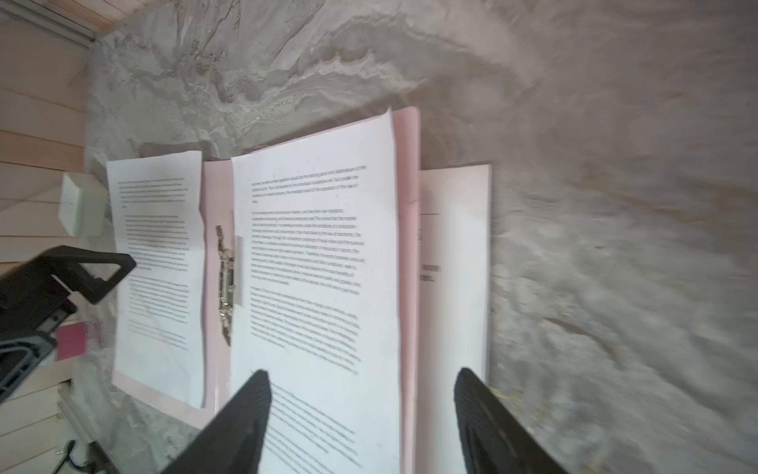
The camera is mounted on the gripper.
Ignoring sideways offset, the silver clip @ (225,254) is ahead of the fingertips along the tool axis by 8 inches.
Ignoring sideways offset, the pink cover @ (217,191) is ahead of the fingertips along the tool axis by 10 inches.
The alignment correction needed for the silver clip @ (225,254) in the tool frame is 6 inches to the left and 3 inches down.
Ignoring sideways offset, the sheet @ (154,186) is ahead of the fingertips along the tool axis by 13 inches.
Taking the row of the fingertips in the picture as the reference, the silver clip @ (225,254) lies above it.
